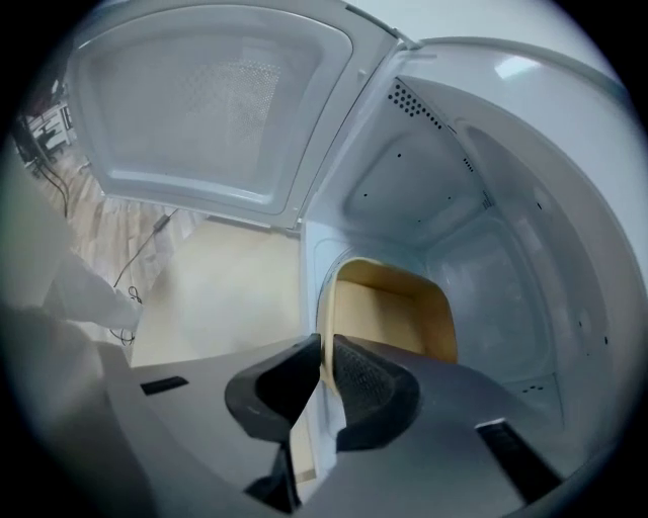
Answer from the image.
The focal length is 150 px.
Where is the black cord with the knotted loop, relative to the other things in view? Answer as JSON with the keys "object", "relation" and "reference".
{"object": "black cord", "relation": "on", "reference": "floor"}
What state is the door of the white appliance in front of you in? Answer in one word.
Open
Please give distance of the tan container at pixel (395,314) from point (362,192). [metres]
0.145
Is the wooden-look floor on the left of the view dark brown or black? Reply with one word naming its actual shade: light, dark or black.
Light
